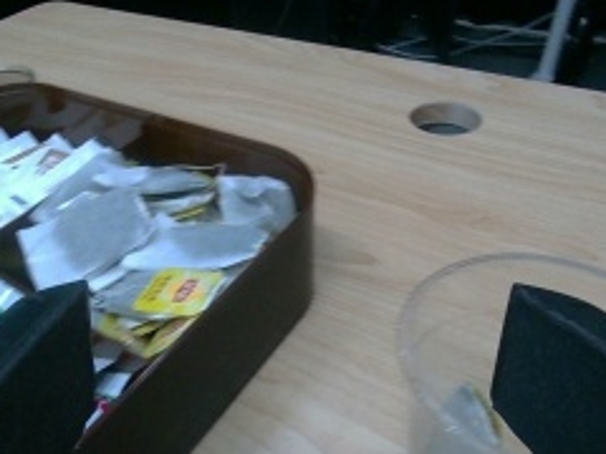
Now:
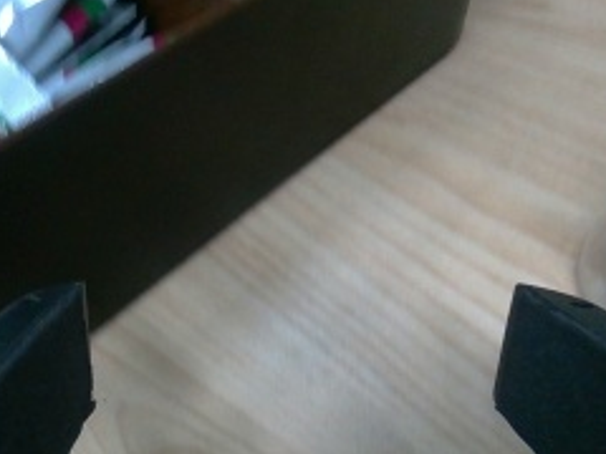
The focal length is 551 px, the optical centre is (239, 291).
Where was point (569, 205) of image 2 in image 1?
[395, 447]
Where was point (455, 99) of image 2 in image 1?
[312, 356]
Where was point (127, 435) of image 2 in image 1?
out of view
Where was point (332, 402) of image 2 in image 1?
out of view
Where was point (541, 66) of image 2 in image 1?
[372, 318]
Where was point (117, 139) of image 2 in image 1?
out of view
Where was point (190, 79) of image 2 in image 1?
[104, 443]
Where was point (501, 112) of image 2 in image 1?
[345, 365]
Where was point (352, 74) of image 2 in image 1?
[227, 369]
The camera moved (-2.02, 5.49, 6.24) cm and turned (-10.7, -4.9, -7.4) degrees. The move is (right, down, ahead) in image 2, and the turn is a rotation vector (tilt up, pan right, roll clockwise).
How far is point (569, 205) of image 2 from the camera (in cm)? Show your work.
Match in image 1: (395, 447)
Lens distortion: small
With the camera's turn undone = (395, 447) rotated by (10.7, 4.9, 7.4) degrees = (425, 364)
Disparity in y = 364 - 205 = 159 px
Pixels from centre = 364 - 291 = 73 px
Depth = (focal length × move down - pixels from centre × move ahead) / disparity = (551 × 5.49 - 73 × 6.24) / 159 = (3024.99 - 455.52) / 159 = 2569.47 / 159 = 16.2 cm
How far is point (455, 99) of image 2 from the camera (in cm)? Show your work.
Match in image 1: (312, 356)
Lens distortion: small
With the camera's turn undone = (312, 356) rotated by (10.7, 4.9, 7.4) degrees = (358, 265)
Disparity in y = 265 - 99 = 166 px
Pixels from centre = 265 - 291 = -26 px
Depth = (focal length × move down - pixels from centre × move ahead) / disparity = (551 × 5.49 - (-26) × 6.24) / 166 = (3024.99 - (-162.24)) / 166 = 3187.23 / 166 = 19.2 cm
